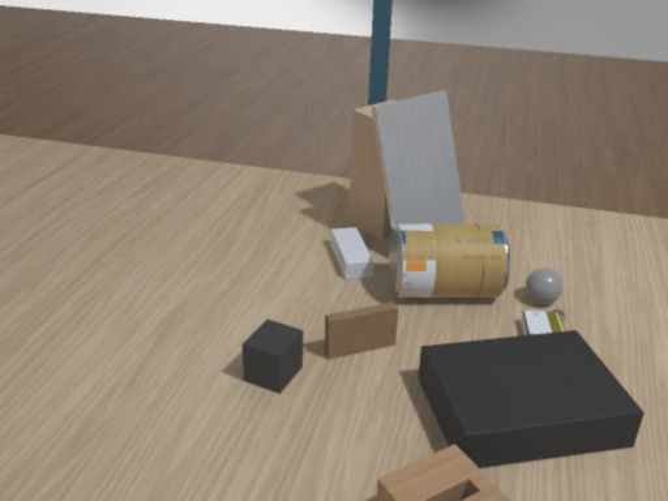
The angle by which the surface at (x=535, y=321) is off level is 0 degrees.
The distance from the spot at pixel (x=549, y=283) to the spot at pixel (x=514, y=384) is 17.5 cm.
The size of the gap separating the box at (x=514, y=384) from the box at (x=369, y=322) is 5.0 cm.
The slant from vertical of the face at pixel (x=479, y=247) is 51 degrees.
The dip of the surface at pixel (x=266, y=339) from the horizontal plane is 0 degrees.
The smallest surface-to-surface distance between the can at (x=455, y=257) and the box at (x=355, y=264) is 1.6 cm.
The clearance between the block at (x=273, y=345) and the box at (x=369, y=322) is 2.4 cm.
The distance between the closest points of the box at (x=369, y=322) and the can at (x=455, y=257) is 4.7 cm.
